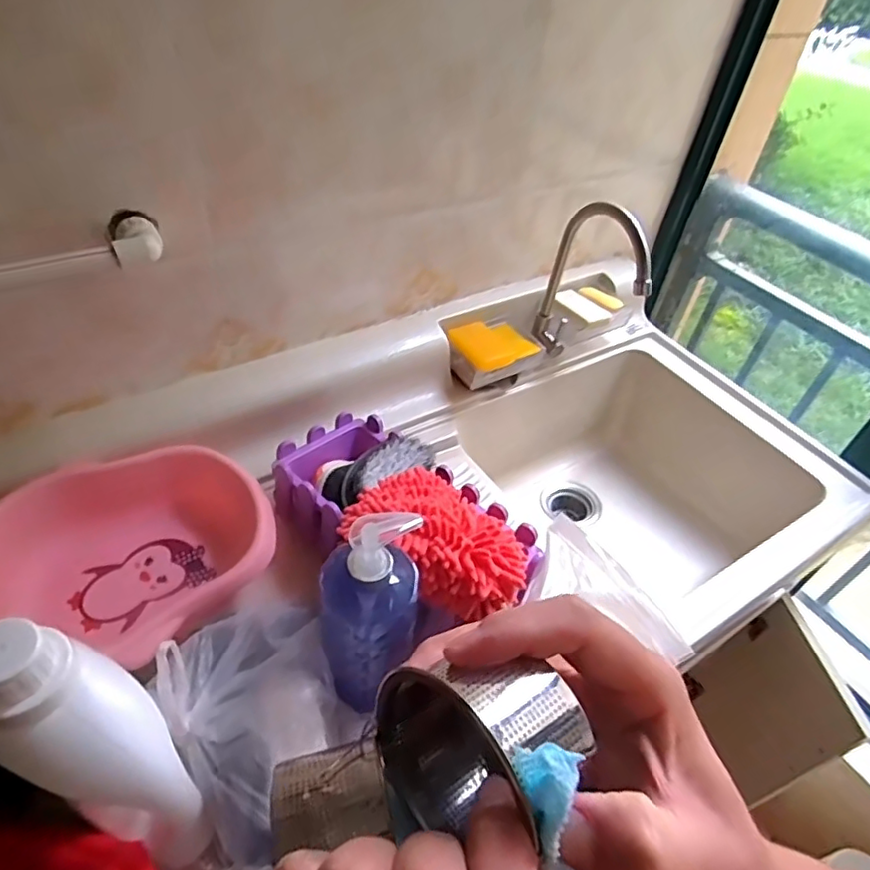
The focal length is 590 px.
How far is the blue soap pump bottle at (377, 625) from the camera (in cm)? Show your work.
Edge pixels: (373, 514), (362, 714)
Real size ≈ 17.2 cm
Size in pixels = sqrt((373 - 362)^2 + (714 - 514)^2) = 200 px
Depth = focal length * real size / size in pixels = 590 * 17.2 / 200 = 50.7 cm
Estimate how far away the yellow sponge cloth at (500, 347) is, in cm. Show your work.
Edge pixels: (447, 334), (541, 349)
Real size ≈ 14.9 cm
Size in pixels = sqrt((541 - 447)^2 + (349 - 334)^2) = 95 px
Depth = focal length * real size / size in pixels = 590 * 14.9 / 95 = 92.5 cm
